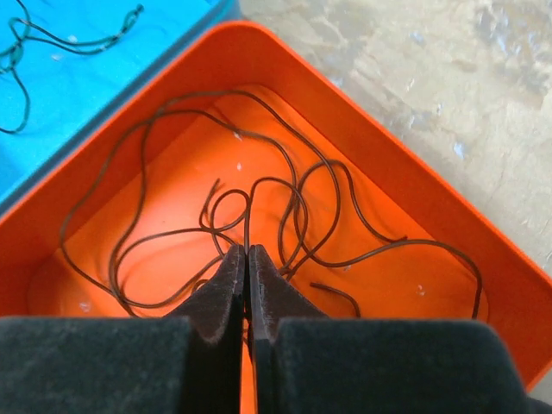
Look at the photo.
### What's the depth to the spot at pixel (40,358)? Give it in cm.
3.0 centimetres.

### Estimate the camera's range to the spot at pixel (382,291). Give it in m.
0.192 metres.

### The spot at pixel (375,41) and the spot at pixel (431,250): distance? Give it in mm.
122 millimetres.

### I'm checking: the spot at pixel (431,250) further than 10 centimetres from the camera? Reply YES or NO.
YES.

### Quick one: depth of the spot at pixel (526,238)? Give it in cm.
19.8 centimetres.

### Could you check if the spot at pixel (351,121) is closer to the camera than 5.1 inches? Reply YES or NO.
NO.

